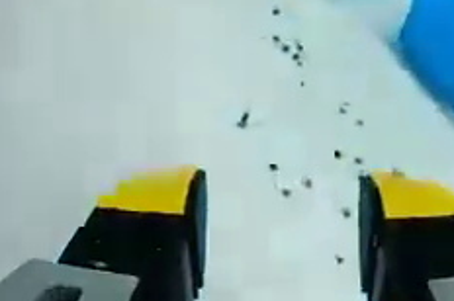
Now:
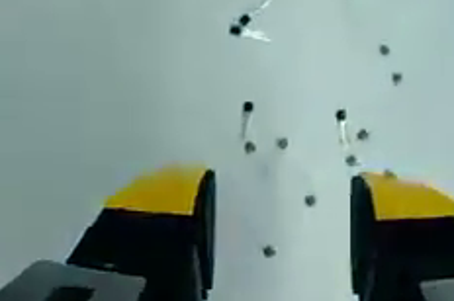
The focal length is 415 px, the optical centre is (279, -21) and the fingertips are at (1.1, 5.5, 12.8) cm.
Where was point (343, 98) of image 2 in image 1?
[331, 144]
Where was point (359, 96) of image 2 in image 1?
[340, 140]
